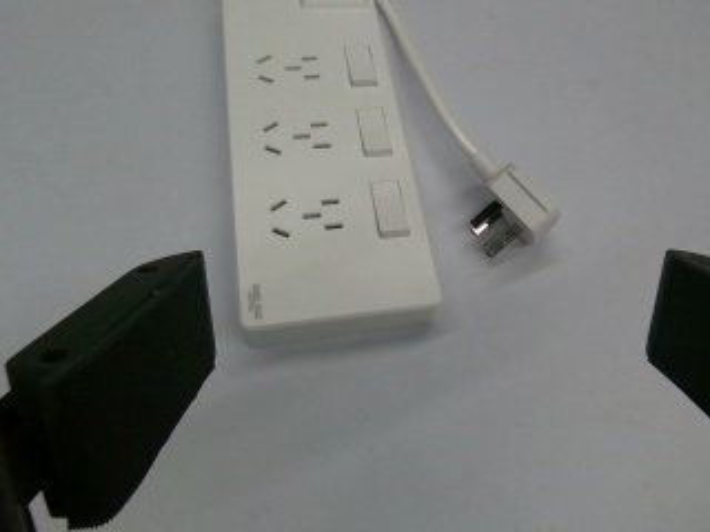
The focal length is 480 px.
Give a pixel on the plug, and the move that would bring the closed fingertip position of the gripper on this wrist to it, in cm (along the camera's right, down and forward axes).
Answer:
[511,211], offset (5.3, -2.8, 11.0)

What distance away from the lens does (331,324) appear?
0.672ft

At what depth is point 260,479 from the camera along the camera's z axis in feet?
0.645

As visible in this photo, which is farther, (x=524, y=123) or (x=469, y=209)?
(x=524, y=123)

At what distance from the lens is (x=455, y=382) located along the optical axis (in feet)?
0.707

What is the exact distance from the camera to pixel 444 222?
0.248m

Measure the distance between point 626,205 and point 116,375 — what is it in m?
0.269

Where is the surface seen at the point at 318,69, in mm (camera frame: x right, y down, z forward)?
(-18, -102, 252)

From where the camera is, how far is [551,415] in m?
0.211

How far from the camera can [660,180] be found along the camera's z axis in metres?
0.267

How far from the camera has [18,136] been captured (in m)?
0.253

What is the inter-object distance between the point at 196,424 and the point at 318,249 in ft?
0.288

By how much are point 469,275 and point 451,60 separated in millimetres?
144

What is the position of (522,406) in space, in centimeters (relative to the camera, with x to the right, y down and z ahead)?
(7.6, 6.4, 21.2)

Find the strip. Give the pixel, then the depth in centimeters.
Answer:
(318,167), 22.8 centimeters

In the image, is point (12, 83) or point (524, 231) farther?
point (12, 83)

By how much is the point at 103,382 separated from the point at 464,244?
198 mm

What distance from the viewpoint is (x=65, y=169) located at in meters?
0.247

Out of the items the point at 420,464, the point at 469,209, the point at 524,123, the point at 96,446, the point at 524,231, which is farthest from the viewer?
the point at 524,123
